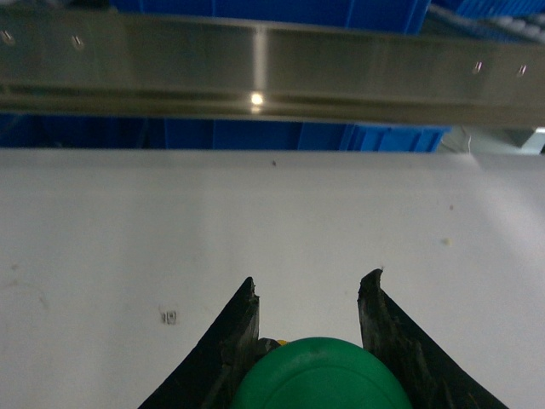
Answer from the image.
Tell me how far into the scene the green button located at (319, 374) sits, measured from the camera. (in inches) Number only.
2.8
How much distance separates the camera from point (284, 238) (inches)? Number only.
14.8
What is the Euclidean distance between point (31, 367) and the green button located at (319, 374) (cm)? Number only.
29.9
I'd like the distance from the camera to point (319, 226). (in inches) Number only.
15.5
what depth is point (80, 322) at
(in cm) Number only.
29.4
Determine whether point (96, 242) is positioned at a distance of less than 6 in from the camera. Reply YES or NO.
NO
